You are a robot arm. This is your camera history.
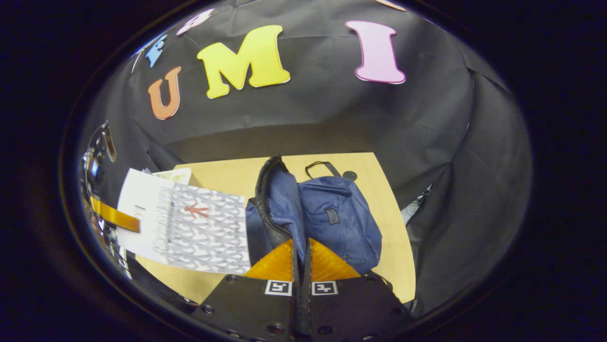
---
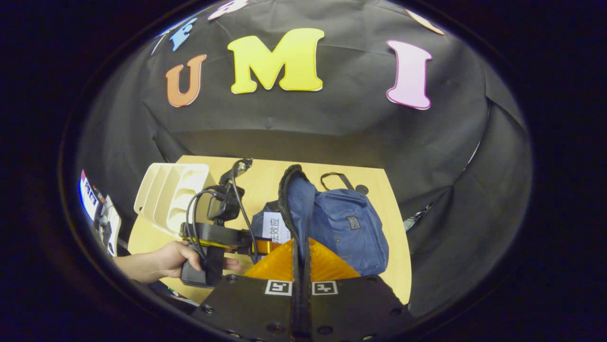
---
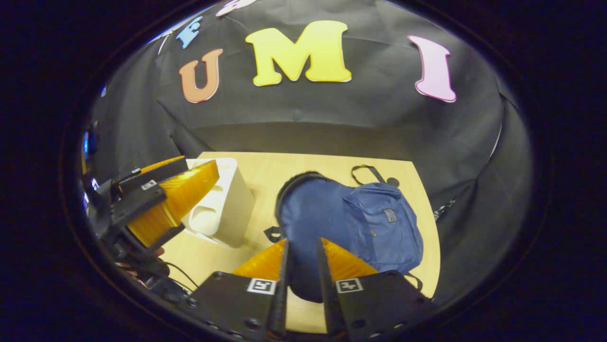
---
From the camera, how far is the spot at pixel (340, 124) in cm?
55.5
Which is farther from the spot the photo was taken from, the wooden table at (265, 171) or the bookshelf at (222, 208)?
wooden table
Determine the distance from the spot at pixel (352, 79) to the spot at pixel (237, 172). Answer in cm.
51.6
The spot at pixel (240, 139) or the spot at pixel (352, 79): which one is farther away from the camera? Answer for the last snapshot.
spot at pixel (240, 139)
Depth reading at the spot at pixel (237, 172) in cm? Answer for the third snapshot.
41.0
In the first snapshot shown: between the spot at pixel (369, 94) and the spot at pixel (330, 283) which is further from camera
spot at pixel (369, 94)
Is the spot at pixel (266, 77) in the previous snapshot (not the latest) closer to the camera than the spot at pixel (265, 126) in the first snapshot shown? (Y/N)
Y
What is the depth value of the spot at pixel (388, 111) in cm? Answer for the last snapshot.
45.2
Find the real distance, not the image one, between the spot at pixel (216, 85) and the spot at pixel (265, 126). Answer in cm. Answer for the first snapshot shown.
32.0
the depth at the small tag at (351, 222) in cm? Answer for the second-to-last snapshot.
42.1
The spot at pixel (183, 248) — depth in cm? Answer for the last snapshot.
40.3
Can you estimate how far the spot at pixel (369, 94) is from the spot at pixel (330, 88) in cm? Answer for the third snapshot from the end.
14.1
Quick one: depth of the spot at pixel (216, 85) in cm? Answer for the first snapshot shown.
44.1
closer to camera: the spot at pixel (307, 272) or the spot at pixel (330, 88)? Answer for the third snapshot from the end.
spot at pixel (307, 272)
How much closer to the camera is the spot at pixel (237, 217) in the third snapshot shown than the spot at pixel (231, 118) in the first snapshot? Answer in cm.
16.5
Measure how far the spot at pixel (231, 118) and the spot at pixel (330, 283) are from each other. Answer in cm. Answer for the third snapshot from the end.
71.1
